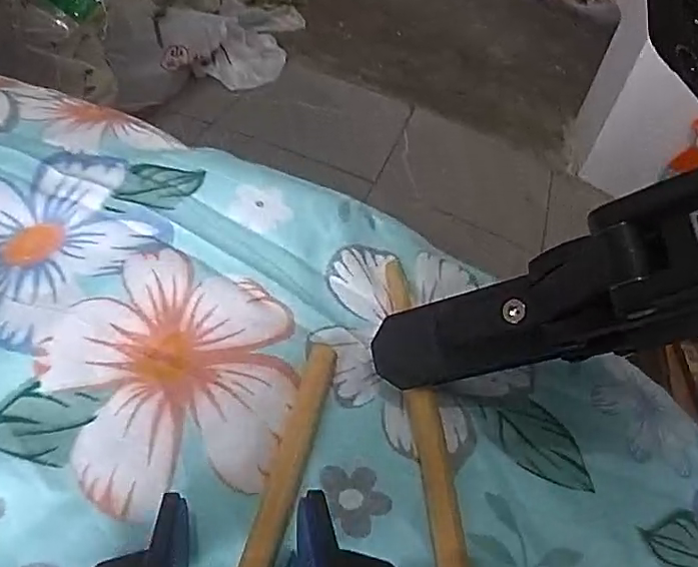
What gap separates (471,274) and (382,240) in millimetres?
30

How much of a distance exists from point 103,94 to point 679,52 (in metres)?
0.795

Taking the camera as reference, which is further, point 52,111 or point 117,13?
point 117,13

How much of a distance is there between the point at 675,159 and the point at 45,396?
1.224m

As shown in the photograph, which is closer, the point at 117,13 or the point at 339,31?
the point at 117,13

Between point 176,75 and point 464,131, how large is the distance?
571 mm

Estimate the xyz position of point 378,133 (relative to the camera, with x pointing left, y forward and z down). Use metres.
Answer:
(-0.060, 1.137, -0.281)

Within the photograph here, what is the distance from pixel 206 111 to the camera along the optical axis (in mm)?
1071

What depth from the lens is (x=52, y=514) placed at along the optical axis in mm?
112

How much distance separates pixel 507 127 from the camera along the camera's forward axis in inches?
50.53

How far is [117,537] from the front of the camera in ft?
0.369

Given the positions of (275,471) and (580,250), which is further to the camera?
(275,471)

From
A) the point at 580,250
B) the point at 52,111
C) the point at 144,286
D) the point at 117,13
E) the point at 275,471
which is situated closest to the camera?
the point at 580,250

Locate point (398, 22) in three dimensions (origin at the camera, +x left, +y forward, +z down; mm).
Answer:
(-152, 1564, -706)

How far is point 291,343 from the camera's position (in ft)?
0.515

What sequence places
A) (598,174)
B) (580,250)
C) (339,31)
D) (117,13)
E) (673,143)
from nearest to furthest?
(580,250) < (117,13) < (673,143) < (598,174) < (339,31)

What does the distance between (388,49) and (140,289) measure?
1.401 metres

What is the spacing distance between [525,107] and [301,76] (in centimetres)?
53.1

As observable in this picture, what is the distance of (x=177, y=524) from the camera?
10.2 cm

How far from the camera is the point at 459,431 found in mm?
150

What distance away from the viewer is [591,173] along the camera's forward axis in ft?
3.904

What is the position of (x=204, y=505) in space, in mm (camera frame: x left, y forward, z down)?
(30, 123, 47)

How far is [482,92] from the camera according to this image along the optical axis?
137.6 cm
